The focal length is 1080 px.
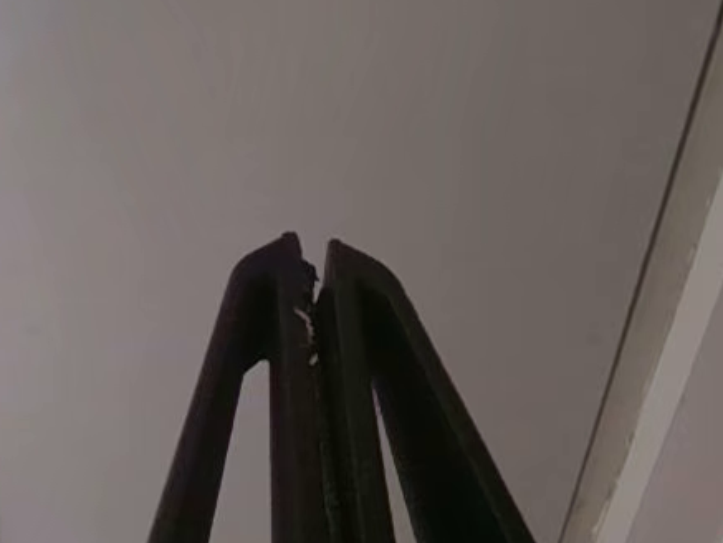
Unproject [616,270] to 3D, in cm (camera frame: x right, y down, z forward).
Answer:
(17.1, -0.1, 77.1)

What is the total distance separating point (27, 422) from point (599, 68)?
0.48 m

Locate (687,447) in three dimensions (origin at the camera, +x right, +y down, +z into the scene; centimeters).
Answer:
(24.1, 13.3, 84.6)

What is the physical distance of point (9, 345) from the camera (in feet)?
2.45

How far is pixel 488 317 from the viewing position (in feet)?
2.57

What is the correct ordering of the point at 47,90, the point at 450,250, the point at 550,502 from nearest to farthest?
the point at 47,90 → the point at 450,250 → the point at 550,502

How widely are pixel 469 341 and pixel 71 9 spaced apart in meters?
0.37

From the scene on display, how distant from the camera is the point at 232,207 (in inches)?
27.39

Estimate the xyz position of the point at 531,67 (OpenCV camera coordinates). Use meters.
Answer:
(0.097, -0.120, 0.659)

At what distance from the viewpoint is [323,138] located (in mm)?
669

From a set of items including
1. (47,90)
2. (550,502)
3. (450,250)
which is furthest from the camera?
(550,502)

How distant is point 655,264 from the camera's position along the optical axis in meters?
0.77

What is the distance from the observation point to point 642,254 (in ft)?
2.51

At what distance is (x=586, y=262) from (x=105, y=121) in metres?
0.34

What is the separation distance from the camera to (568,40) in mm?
651

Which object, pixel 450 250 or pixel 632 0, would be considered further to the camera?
pixel 450 250

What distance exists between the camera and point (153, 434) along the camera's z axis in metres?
0.82

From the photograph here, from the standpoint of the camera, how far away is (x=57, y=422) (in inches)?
31.73

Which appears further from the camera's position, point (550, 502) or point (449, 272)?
point (550, 502)

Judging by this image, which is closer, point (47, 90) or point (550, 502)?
point (47, 90)

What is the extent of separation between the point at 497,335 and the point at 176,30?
1.082 feet

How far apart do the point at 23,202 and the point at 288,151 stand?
0.564ft

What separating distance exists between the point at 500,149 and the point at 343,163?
98 millimetres
